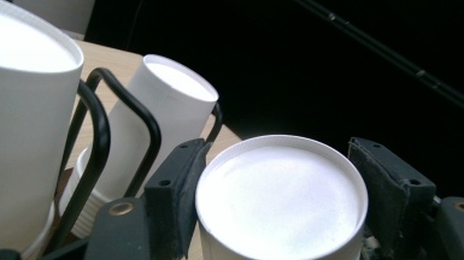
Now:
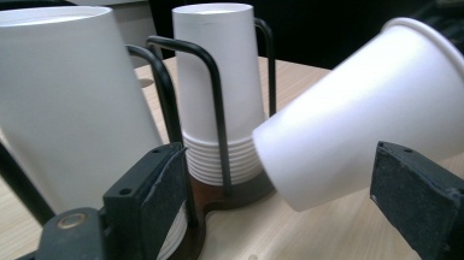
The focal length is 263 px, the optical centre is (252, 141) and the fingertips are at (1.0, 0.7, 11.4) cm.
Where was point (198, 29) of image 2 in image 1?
[160, 97]
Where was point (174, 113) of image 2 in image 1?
[95, 175]
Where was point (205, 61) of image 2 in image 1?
[150, 130]
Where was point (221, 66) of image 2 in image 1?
[164, 140]
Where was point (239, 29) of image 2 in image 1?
[196, 114]
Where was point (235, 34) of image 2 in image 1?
[190, 117]
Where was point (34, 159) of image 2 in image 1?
out of view
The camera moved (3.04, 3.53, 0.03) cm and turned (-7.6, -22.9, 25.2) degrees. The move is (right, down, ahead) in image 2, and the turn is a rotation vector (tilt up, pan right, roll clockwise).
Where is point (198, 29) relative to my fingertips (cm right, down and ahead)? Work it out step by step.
Same point in image 1: (160, 97)
Lens distortion: small
Corrected for the turn = (160, 97) rotated by (7.6, 22.9, -25.2) degrees = (248, 85)
Shift in y = 85 − 29 = 56 px
Pixels from centre = 85 − 141 = -56 px
Depth = (focal length × move down − pixels from centre × move ahead) / shift = (263 × 3.53 − (-56) × 0.03) / 56 = (928.39 − (-1.68)) / 56 = 930.07 / 56 = 16.6 cm
Right of the camera = (x − centre x) × depth / focal length = (198 − 252) × 16.6 / 263 = -3.4 cm
Down from the camera = (y − centre y) × depth / focal length = (29 − 141) × 16.6 / 263 = -7.1 cm
From the fingertips = (right, down, depth) − fingertips = (-3.4, -7.1, 16.6) − (1.0, 0.7, 11.4) = (-4.4, -7.8, 5.2) cm
If I closed now, would that point be between the fingertips? no
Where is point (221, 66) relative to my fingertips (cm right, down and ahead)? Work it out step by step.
Same point in image 1: (164, 140)
Lens distortion: small
Corrected for the turn = (164, 140) rotated by (7.6, 22.9, -25.2) degrees = (269, 120)
Shift in y = 120 − 66 = 54 px
Pixels from centre = 120 − 141 = -21 px
Depth = (focal length × move down − pixels from centre × move ahead) / shift = (263 × 3.53 − (-21) × 0.03) / 54 = (928.39 − (-0.63)) / 54 = 929.02 / 54 = 17.2 cm
Right of the camera = (x − centre x) × depth / focal length = (221 − 252) × 17.2 / 263 = -2.0 cm
Down from the camera = (y − centre y) × depth / focal length = (66 − 141) × 17.2 / 263 = -4.9 cm
From the fingertips = (right, down, depth) − fingertips = (-2.0, -4.9, 17.2) − (1.0, 0.7, 11.4) = (-3.0, -5.6, 5.8) cm
If I closed now, would that point be between the fingertips? no
